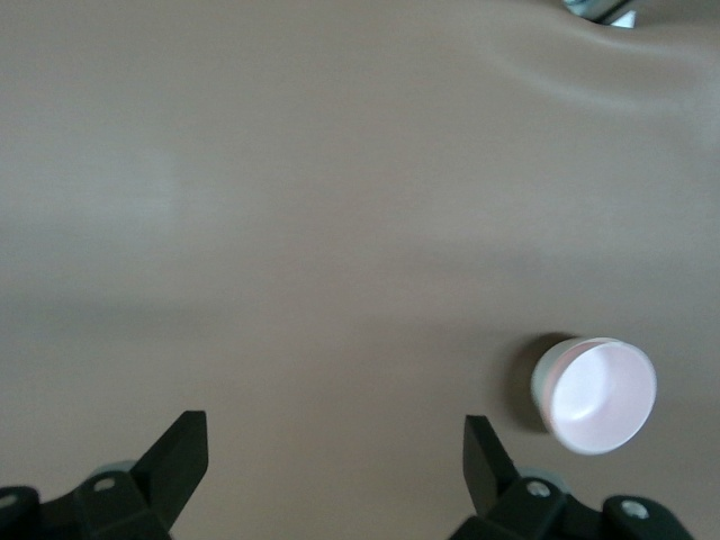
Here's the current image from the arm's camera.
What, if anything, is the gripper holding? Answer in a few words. Nothing, it is empty.
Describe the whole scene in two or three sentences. A small round white and pale pink container, open at the top, sits on a plain greyish-beige surface toward the right. Two black gripper fingers reach in from the bottom edge, and part of a shiny metallic object shows at the top right.
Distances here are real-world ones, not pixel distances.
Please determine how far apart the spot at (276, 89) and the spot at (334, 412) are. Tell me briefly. I get 13 inches.
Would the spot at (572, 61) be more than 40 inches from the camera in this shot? nope
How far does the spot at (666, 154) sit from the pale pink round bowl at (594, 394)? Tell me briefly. I'd say 11 inches.
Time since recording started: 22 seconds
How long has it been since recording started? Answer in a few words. 22 seconds
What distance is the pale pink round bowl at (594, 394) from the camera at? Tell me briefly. Around 19 inches.
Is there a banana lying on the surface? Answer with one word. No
